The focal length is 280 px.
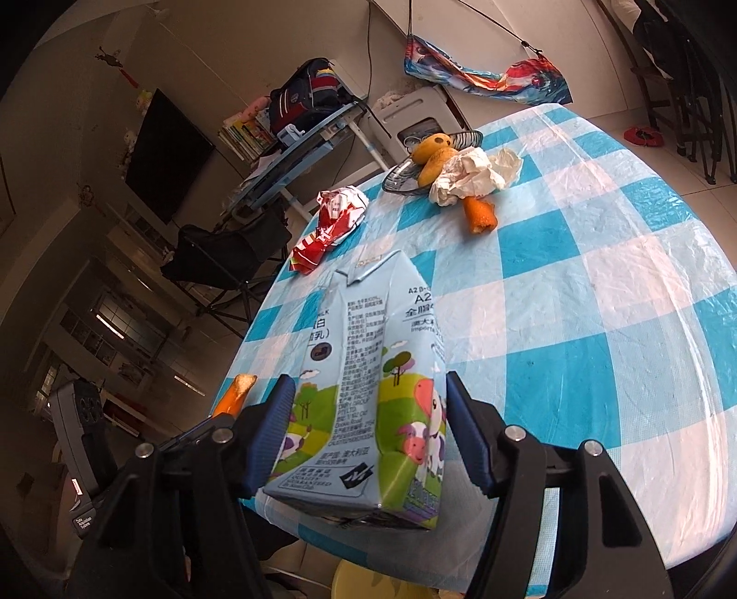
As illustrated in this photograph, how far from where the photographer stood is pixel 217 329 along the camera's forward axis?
2.29m

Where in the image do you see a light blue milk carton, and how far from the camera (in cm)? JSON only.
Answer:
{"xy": [369, 323], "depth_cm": 11.8}

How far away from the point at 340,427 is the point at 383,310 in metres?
0.05

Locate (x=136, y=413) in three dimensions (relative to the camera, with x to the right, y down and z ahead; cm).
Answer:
(-275.0, 123.5, 234.4)

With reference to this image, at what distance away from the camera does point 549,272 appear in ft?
0.47

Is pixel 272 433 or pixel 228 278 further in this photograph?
pixel 228 278

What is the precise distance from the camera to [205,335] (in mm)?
2628

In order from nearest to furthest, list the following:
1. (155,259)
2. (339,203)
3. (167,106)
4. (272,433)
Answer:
1. (272,433)
2. (339,203)
3. (167,106)
4. (155,259)

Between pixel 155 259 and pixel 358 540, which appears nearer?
pixel 358 540

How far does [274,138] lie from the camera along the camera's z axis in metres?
1.31

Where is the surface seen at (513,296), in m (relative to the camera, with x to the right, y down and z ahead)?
(0.086, -0.007, 0.153)

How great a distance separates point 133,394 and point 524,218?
14.000ft

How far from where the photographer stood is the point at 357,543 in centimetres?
10.8

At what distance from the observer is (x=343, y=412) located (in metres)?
0.09

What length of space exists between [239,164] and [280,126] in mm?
890

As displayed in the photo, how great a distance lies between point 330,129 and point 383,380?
1135 millimetres

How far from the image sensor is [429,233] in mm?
253

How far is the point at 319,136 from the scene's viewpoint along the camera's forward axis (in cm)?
94.3
